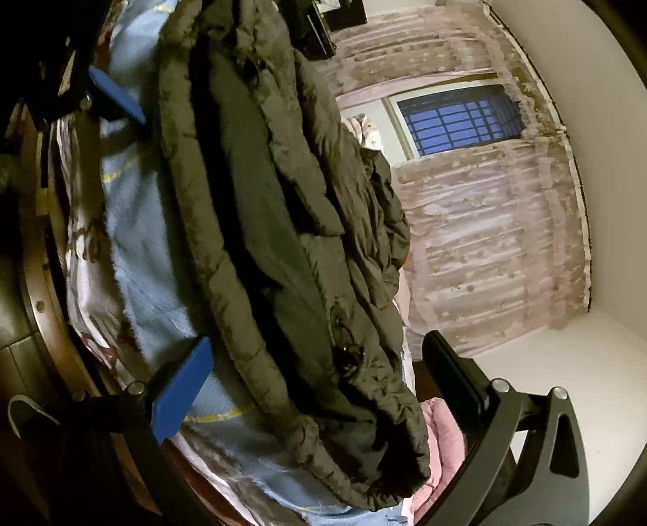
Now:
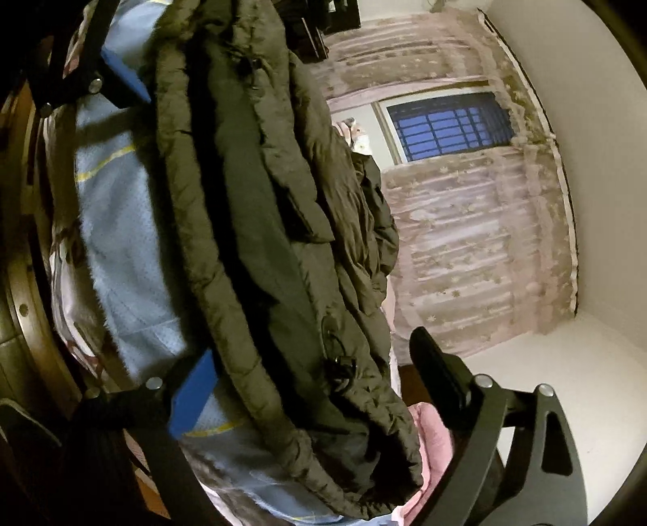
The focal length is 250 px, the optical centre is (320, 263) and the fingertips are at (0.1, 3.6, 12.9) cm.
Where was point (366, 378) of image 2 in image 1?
[374, 368]
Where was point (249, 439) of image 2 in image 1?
[257, 424]
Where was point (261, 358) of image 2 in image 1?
[265, 344]
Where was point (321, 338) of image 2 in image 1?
[330, 326]
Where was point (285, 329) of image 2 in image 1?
[291, 316]
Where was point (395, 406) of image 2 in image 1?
[403, 396]
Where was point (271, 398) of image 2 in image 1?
[275, 383]
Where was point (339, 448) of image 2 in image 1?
[345, 436]
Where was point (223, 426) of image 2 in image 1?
[234, 411]
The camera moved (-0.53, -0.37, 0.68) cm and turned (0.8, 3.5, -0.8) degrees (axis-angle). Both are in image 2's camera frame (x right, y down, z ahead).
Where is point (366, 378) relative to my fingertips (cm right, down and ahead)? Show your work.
Match in image 1: (374, 368)
Lens distortion: small
Corrected for the turn = (374, 368) rotated by (-0.8, -3.5, 0.8) degrees = (357, 372)
Disparity in x = 357 - 366 = -9 px, too small to triangulate
Depth by eye ~ 18.7 cm
Right of the camera ~ 3.7 cm
Down from the camera ~ 9.4 cm
From the fingertips = (right, down, depth) - fingertips = (3.7, 9.4, 18.7) - (0.1, 3.6, 12.9) = (3.6, 5.8, 5.8) cm
Between the fingers? no
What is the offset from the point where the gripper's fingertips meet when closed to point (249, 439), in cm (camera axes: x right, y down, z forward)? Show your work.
Match in image 1: (257, 424)
Lens distortion: too large to triangulate
Depth by eye ~ 11.3 cm
Right of the camera ~ -4.1 cm
Down from the camera ~ 10.1 cm
From the fingertips = (right, down, depth) - fingertips = (-4.1, 10.1, 11.3) - (0.1, 3.6, 12.9) = (-4.2, 6.5, -1.6) cm
Between the fingers? no
